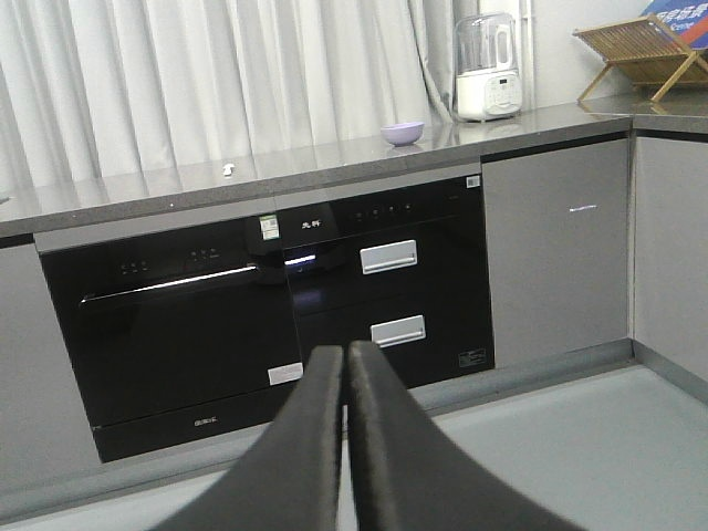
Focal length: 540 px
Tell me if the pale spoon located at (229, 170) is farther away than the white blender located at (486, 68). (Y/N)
N

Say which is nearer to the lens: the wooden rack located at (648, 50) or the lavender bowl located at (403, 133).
The lavender bowl, by the look of it.

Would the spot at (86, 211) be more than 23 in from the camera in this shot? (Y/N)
Y

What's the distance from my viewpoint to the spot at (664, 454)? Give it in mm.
1422 mm or so.

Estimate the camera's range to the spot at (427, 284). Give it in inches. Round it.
I'd say 63 in.

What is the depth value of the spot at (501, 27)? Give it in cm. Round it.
About 194 cm from the camera.

